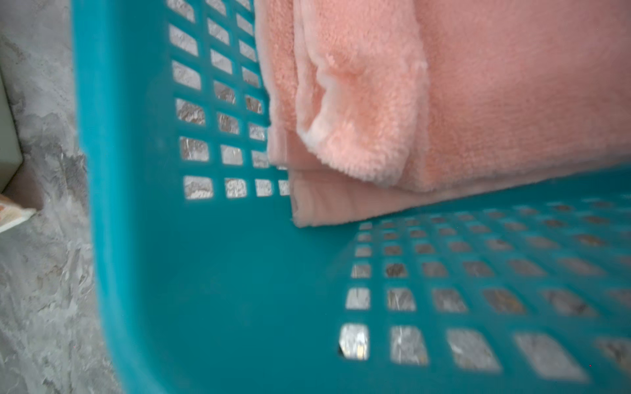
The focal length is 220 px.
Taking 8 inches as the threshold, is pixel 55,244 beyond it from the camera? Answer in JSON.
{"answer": true}
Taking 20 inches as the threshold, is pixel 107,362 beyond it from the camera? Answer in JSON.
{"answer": false}
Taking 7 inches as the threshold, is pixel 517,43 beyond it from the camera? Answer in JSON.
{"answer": false}
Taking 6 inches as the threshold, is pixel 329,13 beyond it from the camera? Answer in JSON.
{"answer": false}
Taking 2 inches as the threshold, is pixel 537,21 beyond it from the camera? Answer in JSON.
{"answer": true}
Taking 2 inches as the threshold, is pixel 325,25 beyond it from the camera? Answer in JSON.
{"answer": true}
